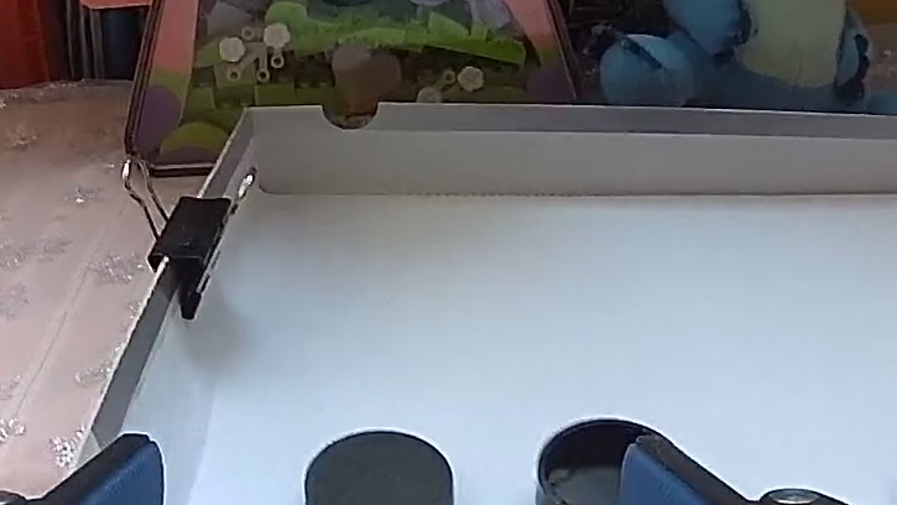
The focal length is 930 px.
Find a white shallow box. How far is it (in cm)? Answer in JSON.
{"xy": [807, 298], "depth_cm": 27.4}
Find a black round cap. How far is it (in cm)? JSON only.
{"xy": [380, 488], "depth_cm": 20.0}
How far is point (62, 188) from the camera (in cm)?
34.4
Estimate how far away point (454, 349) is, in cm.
25.6
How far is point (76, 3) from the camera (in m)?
0.43
